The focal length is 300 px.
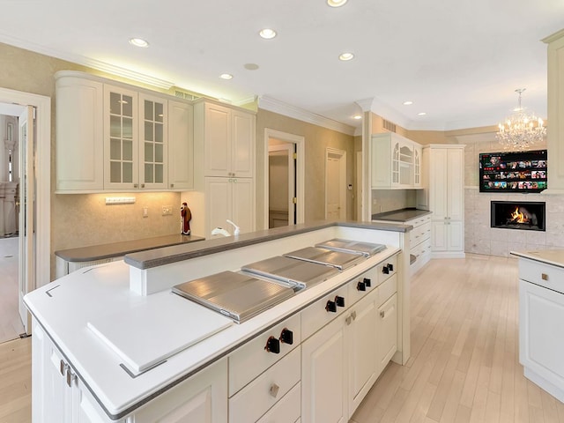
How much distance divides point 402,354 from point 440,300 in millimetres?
1685

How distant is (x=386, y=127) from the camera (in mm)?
4977

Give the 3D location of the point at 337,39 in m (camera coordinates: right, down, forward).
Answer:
(0.49, -1.50, 2.62)

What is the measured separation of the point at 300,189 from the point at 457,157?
3.28 m

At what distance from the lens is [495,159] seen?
5.90m

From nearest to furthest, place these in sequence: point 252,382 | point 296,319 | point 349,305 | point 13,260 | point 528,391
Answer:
point 252,382 < point 296,319 < point 349,305 < point 528,391 < point 13,260

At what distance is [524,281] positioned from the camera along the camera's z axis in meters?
2.13

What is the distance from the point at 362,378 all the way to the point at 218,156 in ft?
9.25

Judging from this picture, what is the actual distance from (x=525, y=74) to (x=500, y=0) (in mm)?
1840

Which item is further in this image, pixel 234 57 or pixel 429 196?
pixel 429 196

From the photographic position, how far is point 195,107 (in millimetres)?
3586

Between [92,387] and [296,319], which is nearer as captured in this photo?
[92,387]

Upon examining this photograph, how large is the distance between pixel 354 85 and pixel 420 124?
2.99m

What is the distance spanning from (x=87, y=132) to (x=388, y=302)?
2.95 metres

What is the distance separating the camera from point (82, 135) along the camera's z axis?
2729mm

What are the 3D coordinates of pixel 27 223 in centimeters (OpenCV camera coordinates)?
(-230, 11, 271)

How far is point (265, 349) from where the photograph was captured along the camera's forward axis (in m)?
1.08

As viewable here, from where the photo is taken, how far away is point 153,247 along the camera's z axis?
298 centimetres

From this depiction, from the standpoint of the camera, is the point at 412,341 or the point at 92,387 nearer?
the point at 92,387

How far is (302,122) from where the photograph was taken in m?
4.94

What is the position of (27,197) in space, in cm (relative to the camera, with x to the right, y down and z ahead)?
(-227, -12, 268)

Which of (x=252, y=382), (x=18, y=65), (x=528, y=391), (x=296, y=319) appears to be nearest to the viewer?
(x=252, y=382)

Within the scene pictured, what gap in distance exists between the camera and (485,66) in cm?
324
